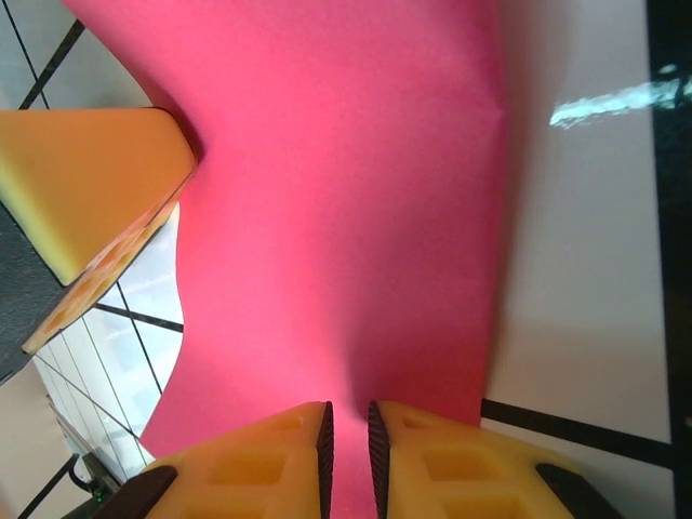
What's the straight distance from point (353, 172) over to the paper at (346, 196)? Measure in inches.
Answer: 0.2 inches
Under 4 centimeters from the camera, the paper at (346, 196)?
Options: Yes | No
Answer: No
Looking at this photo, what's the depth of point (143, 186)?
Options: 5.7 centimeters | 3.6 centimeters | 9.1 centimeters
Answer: 9.1 centimeters
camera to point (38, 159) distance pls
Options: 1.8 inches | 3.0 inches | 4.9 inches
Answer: 3.0 inches
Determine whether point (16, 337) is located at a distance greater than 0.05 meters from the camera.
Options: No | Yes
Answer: Yes
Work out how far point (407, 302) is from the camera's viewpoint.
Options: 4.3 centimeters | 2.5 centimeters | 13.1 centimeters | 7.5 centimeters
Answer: 7.5 centimeters
